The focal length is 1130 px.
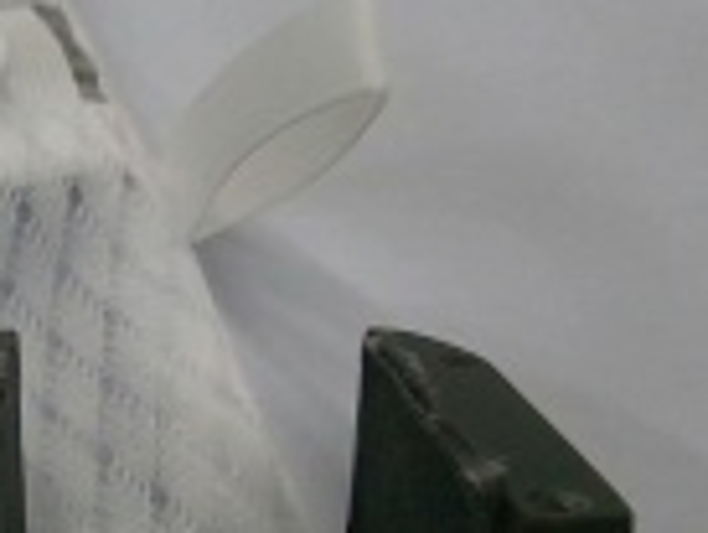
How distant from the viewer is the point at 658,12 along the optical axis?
153 millimetres

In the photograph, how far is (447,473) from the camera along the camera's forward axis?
87mm

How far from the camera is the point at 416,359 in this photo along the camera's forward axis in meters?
0.102

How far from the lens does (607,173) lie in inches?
5.79

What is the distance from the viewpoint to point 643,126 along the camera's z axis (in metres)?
0.148
